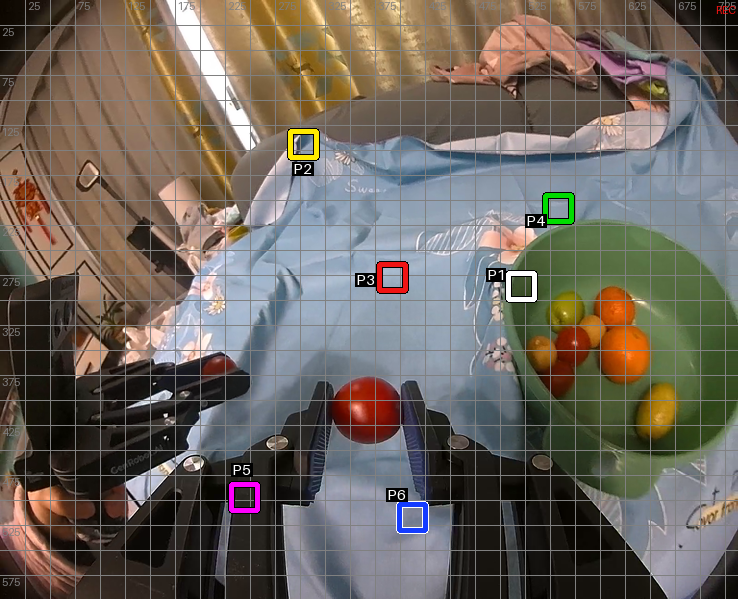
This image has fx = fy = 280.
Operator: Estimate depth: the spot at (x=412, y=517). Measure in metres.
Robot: Roughly 0.144 metres from the viewpoint.
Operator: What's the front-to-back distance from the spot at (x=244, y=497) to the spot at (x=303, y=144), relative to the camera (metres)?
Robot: Around 0.491 metres, I think.
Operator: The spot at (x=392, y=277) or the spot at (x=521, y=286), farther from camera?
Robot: It would be the spot at (x=392, y=277).
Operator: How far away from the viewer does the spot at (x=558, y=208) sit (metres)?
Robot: 0.307 metres, roughly.
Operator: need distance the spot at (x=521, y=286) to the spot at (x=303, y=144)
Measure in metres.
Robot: About 0.573 metres apart.
